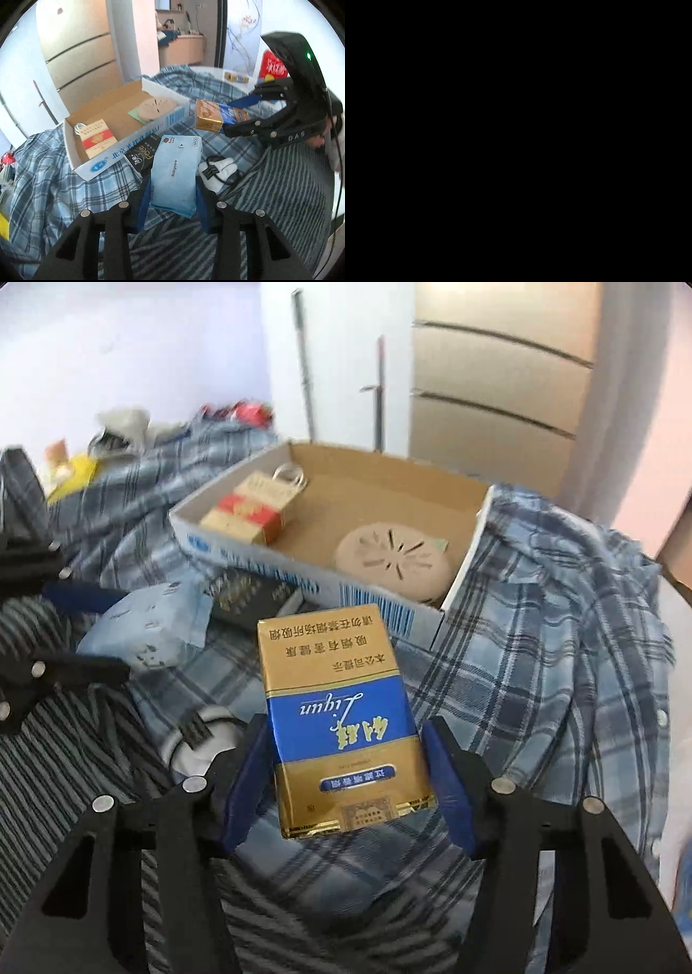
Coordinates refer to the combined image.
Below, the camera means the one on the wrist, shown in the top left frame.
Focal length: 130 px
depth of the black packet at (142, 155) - 7.5 inches.
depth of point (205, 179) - 6.5 inches.
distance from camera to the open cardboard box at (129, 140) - 7.8 inches.
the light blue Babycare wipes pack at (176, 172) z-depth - 4.5 inches.
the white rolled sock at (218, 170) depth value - 6.6 inches.
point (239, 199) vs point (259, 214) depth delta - 2.9 inches.
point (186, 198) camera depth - 4.1 inches.
